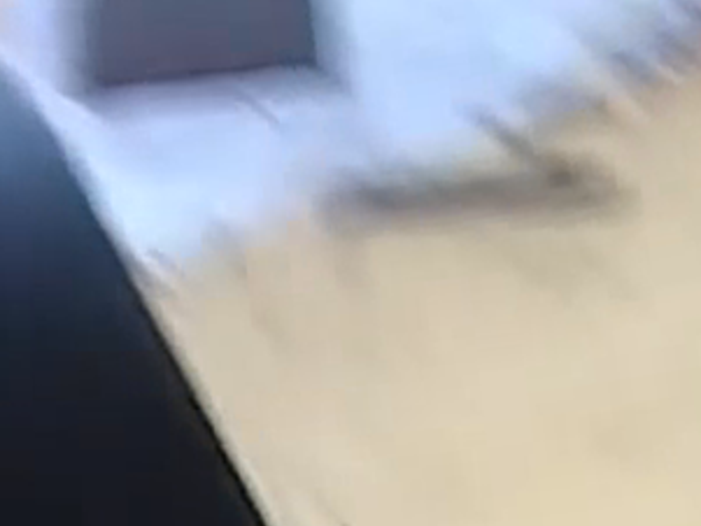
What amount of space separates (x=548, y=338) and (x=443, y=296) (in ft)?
0.127

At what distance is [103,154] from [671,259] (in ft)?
0.693

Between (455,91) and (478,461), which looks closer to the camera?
(478,461)

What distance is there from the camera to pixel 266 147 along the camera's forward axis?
2.277ft

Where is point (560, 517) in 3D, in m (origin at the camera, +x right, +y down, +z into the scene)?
(0.063, 0.077, 0.560)

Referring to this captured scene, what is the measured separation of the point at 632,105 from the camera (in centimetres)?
68.0

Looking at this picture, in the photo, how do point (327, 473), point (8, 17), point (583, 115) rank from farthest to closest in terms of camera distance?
point (8, 17), point (583, 115), point (327, 473)

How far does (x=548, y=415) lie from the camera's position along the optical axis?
58.0 centimetres

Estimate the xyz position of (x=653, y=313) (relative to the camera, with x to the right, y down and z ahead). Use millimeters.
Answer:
(98, 16, 599)

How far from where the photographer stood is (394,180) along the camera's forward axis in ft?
2.154

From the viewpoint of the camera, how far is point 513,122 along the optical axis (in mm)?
669

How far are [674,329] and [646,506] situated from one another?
6.4 centimetres

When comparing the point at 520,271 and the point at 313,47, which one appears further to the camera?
the point at 313,47

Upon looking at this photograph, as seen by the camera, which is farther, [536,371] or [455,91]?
[455,91]

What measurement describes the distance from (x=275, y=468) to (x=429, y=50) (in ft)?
0.717

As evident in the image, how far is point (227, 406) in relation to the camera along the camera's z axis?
1.918 ft

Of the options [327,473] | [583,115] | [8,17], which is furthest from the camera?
[8,17]

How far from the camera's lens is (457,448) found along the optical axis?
57.5cm

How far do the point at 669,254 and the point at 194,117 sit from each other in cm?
19.6

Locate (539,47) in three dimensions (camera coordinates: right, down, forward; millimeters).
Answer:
(74, -85, 717)

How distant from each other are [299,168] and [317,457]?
0.152 m

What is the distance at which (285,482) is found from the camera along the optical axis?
57.0cm

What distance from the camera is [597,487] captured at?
56.6 centimetres
